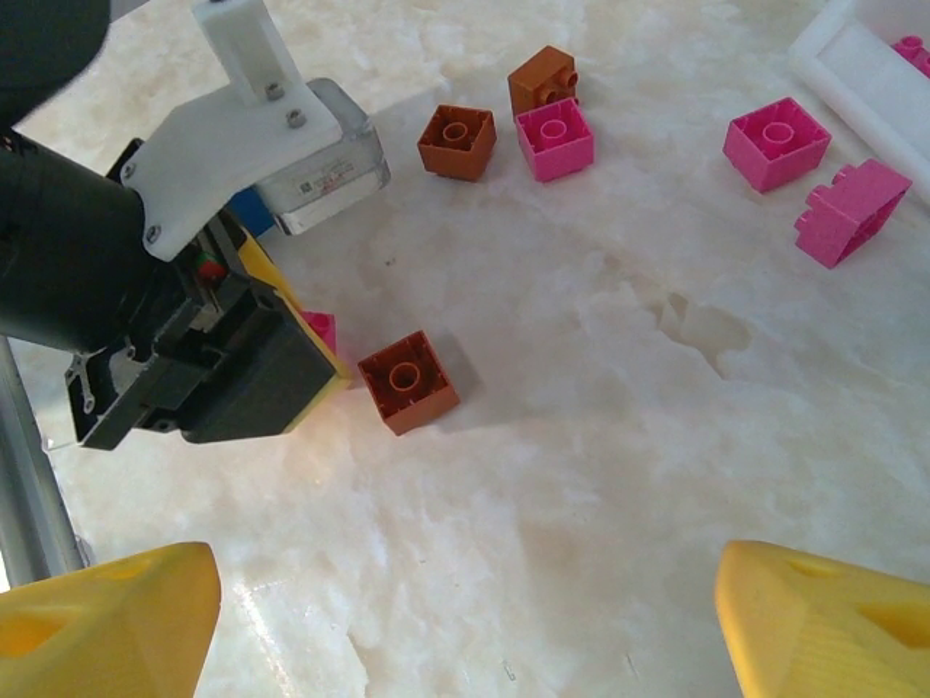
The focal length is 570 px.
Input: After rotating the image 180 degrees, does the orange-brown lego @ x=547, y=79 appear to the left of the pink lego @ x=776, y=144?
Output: No
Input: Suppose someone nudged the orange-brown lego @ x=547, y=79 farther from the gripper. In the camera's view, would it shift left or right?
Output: Right
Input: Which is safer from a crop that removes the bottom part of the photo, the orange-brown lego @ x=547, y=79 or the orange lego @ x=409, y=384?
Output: The orange-brown lego
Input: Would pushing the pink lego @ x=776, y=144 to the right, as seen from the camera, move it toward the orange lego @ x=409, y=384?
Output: No
